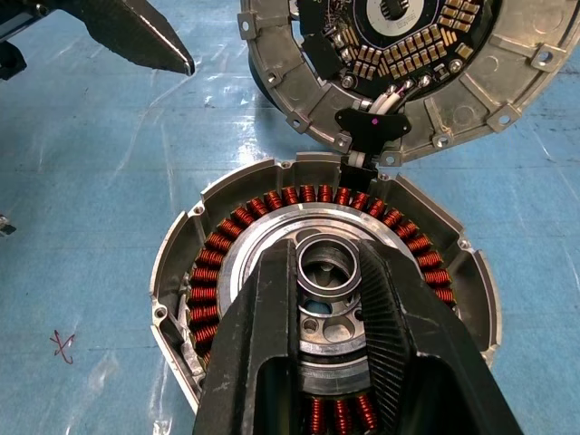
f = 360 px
The point at (x=554, y=286) is how far from the camera (centimeters)? Round it.
=> 14 cm from the camera.
Determine whether the point at (x=81, y=263) or the point at (x=474, y=59) is closer to the camera.
=> The point at (x=474, y=59) sits closer.
Estimate the camera's range to the point at (x=314, y=367). In centimeters, please. Round it.
=> Looks like 9 cm.
What distance separates the point at (x=28, y=231) from the camera (centimeters)? Round it.
=> Around 15 cm.
